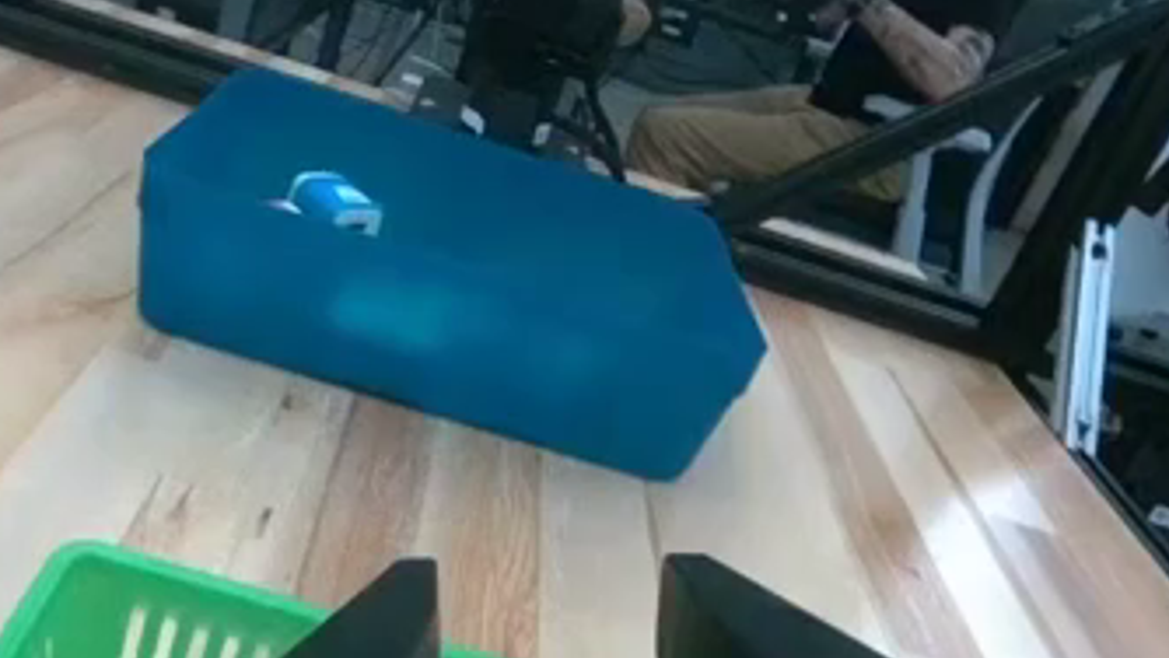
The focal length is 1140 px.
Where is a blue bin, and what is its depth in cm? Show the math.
Pixel: (540, 313)
Opposite edges: (146, 179), (758, 367)
Size in the image = √((758 - 146)² + (367 - 179)²) = 640 px
True size ≈ 25.0 cm
Depth = focal length × true size / size in the image = 1140 × 25.0 / 640 = 44.5 cm
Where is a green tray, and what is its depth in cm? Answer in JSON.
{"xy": [138, 642], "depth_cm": 25.6}
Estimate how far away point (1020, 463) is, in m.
0.635
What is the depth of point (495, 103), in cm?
68.8
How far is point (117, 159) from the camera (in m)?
0.622
